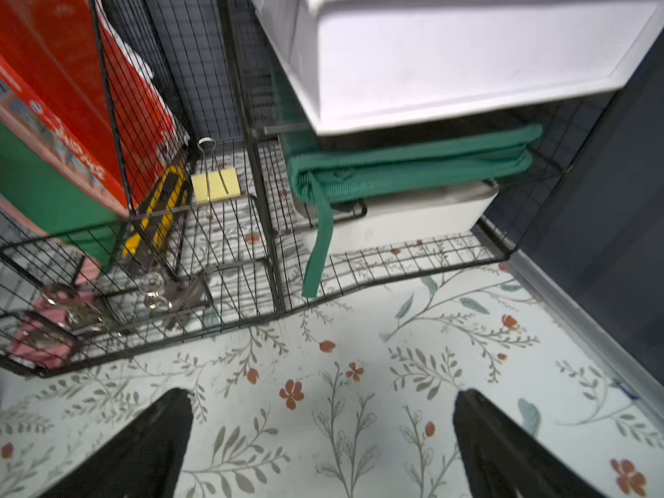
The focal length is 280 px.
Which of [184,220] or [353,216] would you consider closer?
[353,216]

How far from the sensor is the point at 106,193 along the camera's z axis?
26.4 centimetres

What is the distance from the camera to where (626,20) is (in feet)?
0.433

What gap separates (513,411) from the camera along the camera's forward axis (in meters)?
0.195

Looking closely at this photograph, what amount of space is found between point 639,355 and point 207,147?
50.5 cm

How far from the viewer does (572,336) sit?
0.233 metres

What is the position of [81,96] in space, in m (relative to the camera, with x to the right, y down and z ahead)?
(-0.221, -0.126, 0.237)

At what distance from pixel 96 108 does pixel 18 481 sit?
0.267m

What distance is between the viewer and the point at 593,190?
237mm

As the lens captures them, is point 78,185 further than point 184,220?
No

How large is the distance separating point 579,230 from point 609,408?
132 mm

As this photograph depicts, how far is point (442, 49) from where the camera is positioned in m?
0.117

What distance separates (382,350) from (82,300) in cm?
23.1

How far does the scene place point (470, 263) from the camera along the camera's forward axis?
0.274 meters

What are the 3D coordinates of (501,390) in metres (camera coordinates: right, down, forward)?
(0.120, 0.094, 0.204)

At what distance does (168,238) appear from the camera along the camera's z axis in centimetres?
28.4

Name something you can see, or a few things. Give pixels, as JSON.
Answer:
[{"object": "black wire racks", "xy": [260, 194]}]

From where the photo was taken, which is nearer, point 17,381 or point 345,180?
point 345,180
